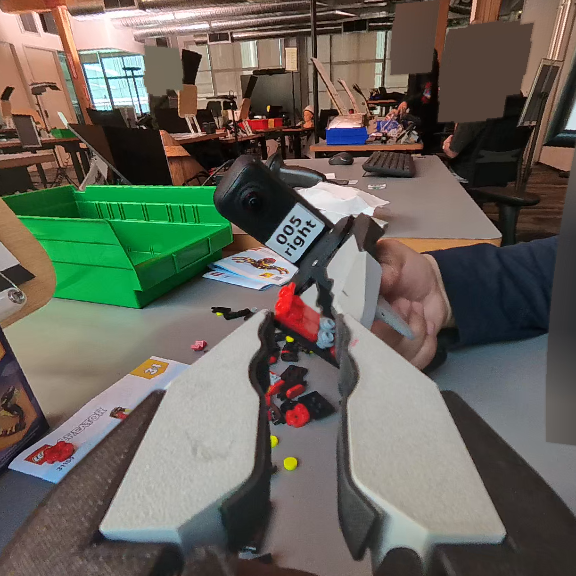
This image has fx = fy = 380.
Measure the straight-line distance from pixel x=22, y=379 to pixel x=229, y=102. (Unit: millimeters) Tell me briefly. The segment joining pixel x=22, y=379 and pixel x=229, y=102 has a length of 4502 millimeters.
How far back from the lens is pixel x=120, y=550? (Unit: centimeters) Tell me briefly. Along the camera's viewing axis, pixel x=120, y=550 is 5.6 centimeters out.
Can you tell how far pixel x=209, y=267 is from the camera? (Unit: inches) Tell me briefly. Relative to the camera, pixel x=209, y=267 sits at a depth of 22.0 inches.
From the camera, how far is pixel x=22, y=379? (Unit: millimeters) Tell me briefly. From where the picture was taken, pixel x=22, y=379 is about 242 millimeters away.
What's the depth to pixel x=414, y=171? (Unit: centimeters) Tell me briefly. Seen from the camera, pixel x=414, y=171 lies at a depth of 111.6 centimeters.
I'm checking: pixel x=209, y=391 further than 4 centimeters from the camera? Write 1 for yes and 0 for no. 1
